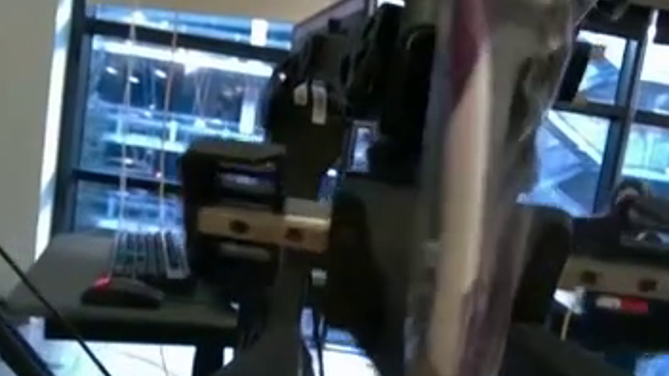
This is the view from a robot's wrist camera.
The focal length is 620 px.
Would the spot at pixel x=273, y=31 be farther from the viewpoint than the spot at pixel x=616, y=266? Write 1 for yes and 0 for no.
1
Tell me the distance between the camera and the spot at pixel x=626, y=144. A rough figure will do.
3.6 meters
Verify: the spot at pixel x=117, y=111 has smaller depth from the camera than the spot at pixel x=204, y=214. Write 1 for yes and 0 for no.
0
Taking the spot at pixel x=555, y=247 as the reference, how far behind it is the spot at pixel x=88, y=67 in depth? A rough figure will do.
3.3 meters
Distance of the spot at pixel x=626, y=144 relative to the spot at pixel x=555, y=247? A rough figure will do.
3.8 meters
